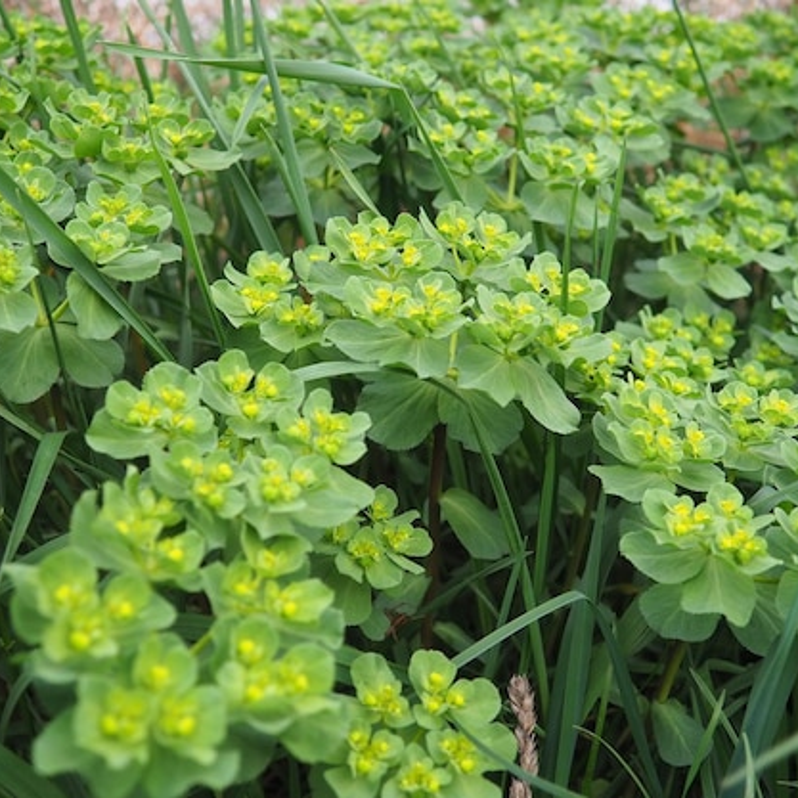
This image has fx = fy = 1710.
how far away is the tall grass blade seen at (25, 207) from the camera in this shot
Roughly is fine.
Close to 16in.
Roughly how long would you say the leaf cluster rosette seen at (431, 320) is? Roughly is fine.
Looks like 4in.
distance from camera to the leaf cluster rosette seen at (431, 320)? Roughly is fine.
Looks like 16in.
